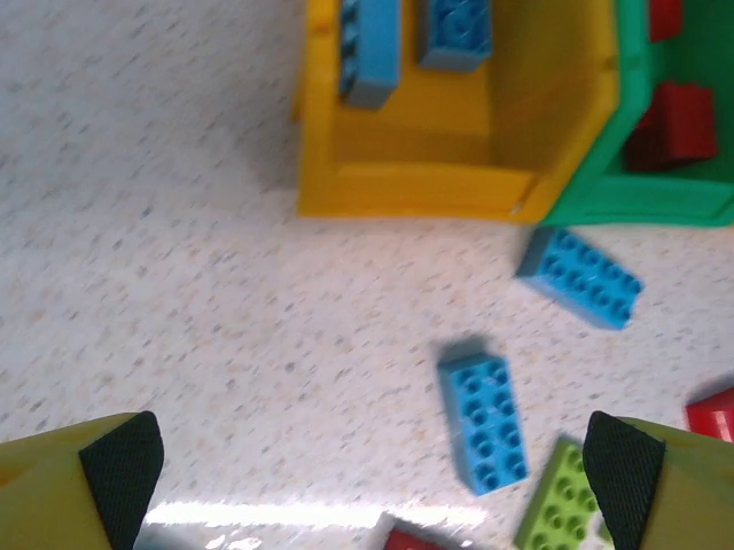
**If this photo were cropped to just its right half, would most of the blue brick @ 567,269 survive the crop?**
Yes.

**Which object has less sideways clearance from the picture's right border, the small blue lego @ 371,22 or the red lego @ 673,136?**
The red lego.

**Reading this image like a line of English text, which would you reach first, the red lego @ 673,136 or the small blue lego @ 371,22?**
The small blue lego.

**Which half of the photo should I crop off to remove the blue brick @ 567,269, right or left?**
Right.

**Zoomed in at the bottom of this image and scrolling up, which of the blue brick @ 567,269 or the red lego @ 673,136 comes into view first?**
The blue brick.

